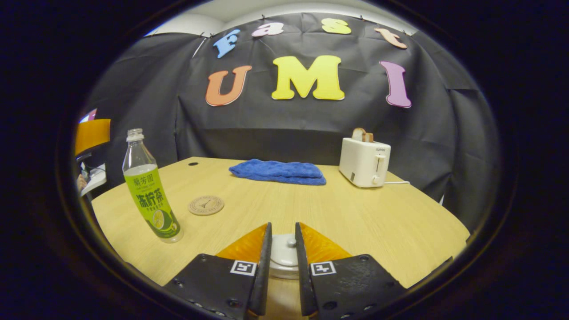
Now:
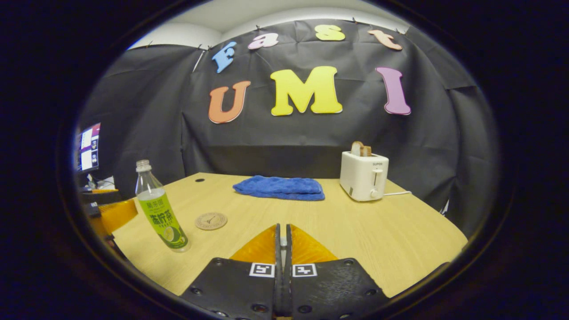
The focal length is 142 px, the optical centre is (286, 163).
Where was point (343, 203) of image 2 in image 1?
[345, 189]
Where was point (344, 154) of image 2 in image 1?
[345, 139]
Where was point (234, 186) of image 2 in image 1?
[231, 169]
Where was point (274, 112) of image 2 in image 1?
[274, 95]
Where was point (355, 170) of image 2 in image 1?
[357, 155]
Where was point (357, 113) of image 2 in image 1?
[358, 101]
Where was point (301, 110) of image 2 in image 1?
[303, 95]
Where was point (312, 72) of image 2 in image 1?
[316, 60]
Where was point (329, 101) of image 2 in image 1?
[331, 88]
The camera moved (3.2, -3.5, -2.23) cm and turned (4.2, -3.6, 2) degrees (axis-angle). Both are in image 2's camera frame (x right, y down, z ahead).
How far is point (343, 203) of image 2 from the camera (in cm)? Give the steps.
Same point in image 1: (345, 189)
Lens distortion: too large to triangulate
Depth by eye ≈ 43.0 cm
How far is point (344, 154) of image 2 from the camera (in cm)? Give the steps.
Same point in image 1: (345, 139)
Lens distortion: too large to triangulate
Depth by eye ≈ 56.3 cm
